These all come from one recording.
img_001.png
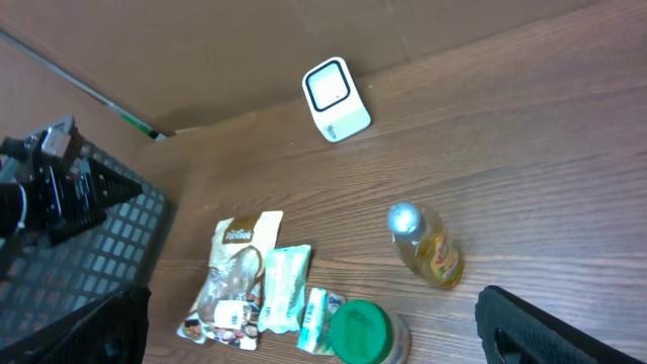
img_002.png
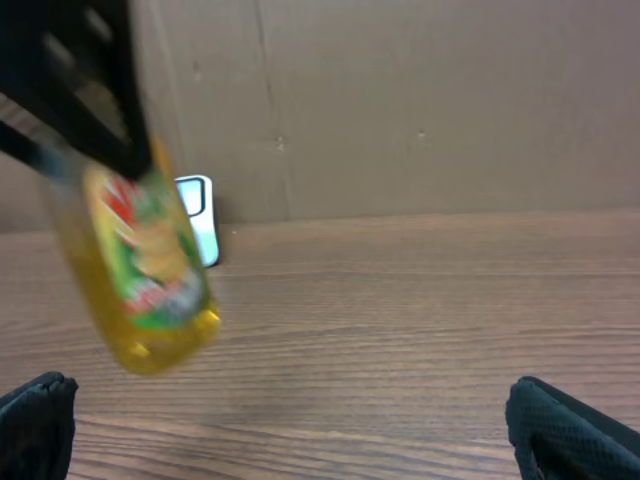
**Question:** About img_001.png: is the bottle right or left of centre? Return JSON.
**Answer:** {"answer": "right"}

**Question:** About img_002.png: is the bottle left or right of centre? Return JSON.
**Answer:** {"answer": "left"}

